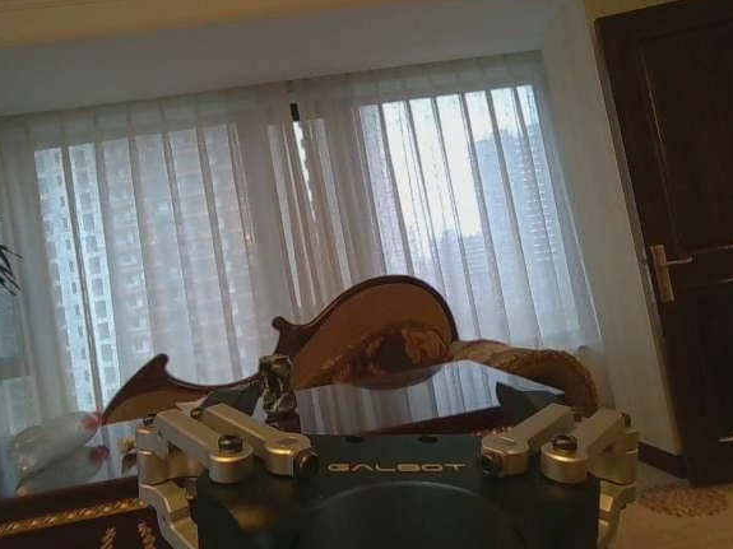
**Question:** Report the depth value at pixel <142, 3>. Round it.
**Answer:** About 2.0 m.

**Question:** Report the depth value at pixel <434, 177>. Round it.
**Answer:** About 3.1 m.

**Question:** Report the depth value at pixel <486, 326>. Round it.
**Answer:** About 3.0 m.

